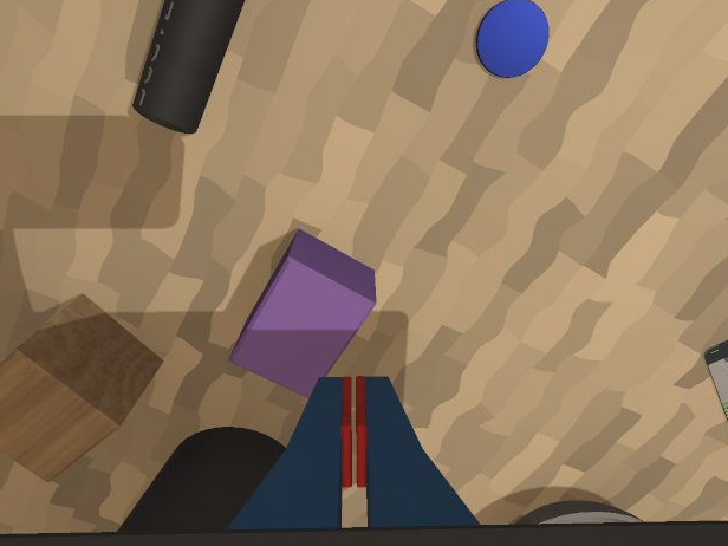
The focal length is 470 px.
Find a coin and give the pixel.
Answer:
(512, 38)

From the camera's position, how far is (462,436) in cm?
20.1

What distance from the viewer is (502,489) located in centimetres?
21.4

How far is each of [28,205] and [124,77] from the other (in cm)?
5.7

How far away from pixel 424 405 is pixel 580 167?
0.109 m

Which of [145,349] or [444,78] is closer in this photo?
[444,78]

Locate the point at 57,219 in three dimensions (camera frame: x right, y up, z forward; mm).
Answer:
(-105, 18, 160)

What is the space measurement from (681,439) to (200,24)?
0.239m

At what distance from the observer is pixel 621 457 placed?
0.675ft

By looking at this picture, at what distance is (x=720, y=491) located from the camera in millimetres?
214

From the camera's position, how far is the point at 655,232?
0.163 meters

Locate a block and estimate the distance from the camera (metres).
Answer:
[305,314], 0.144 metres

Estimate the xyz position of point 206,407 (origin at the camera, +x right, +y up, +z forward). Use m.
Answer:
(-0.065, -0.056, 0.194)

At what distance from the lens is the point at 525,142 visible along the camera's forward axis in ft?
0.493

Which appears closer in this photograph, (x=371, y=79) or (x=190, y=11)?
(x=190, y=11)

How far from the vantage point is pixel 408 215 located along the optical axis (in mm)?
160

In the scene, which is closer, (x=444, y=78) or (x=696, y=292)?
(x=444, y=78)

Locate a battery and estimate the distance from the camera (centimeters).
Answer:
(187, 54), 12.3 centimeters

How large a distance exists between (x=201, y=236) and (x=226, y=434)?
0.084 metres

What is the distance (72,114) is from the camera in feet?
0.480
